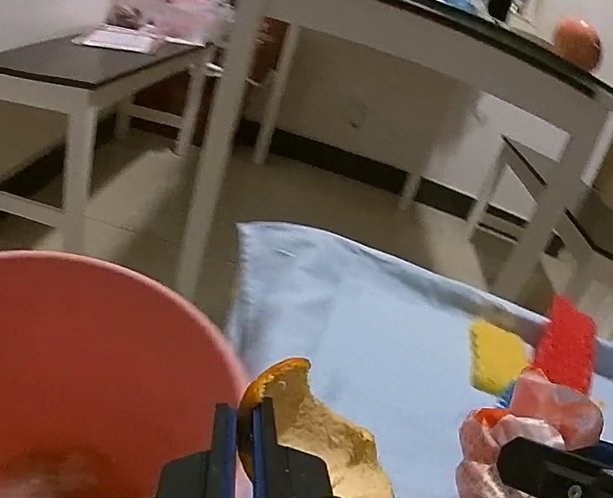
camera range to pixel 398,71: 1832mm.
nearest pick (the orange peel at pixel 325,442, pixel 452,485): The orange peel at pixel 325,442.
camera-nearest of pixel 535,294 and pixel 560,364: Pixel 560,364.
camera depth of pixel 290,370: 132mm.
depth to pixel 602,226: 1114mm.
